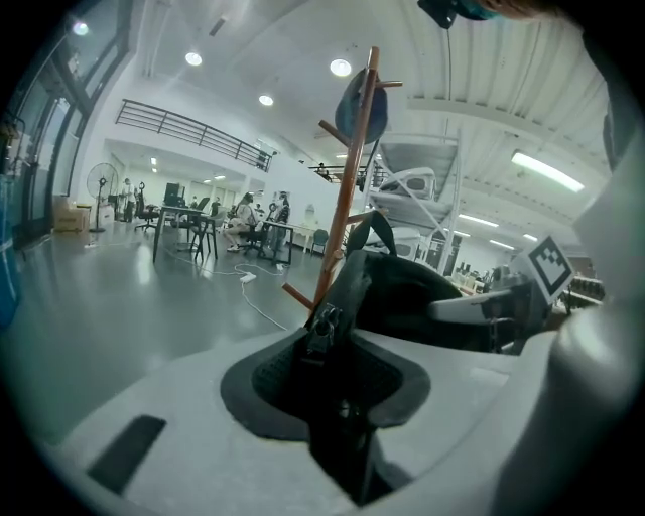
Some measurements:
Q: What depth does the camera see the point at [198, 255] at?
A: The depth is 2105 millimetres.
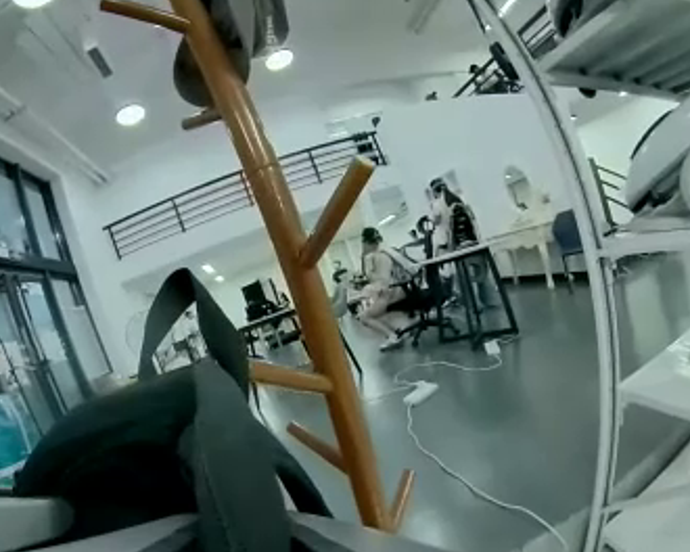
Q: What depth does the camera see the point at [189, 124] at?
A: The depth is 331 millimetres.
